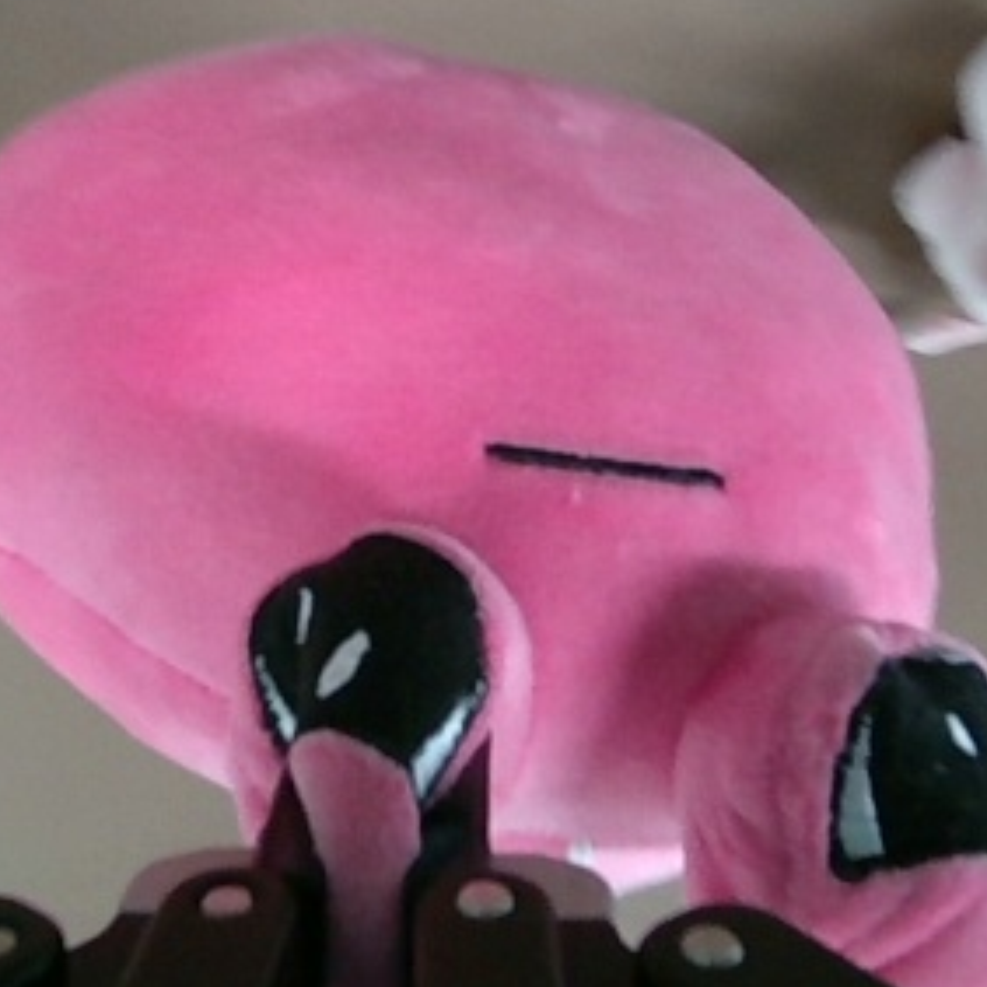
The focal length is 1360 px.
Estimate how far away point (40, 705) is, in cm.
62.7
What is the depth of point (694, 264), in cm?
20.5
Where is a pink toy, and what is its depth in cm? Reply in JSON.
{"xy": [386, 407], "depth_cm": 18.2}
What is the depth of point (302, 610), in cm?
15.3
